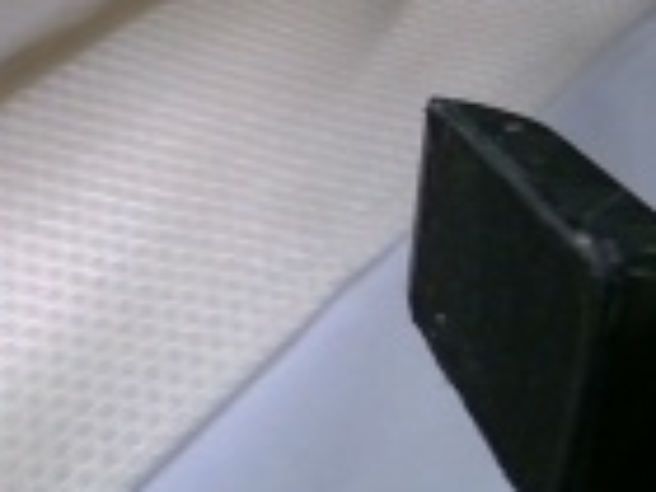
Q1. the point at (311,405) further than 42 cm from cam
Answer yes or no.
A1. No

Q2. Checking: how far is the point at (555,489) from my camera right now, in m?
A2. Somewhere near 0.088 m.

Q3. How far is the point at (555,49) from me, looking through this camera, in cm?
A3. Its depth is about 25.5 cm.

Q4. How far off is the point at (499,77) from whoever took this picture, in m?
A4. Maybe 0.241 m.

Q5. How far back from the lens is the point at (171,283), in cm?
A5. Somewhere near 17.2 cm.

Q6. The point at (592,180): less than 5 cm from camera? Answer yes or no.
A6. No

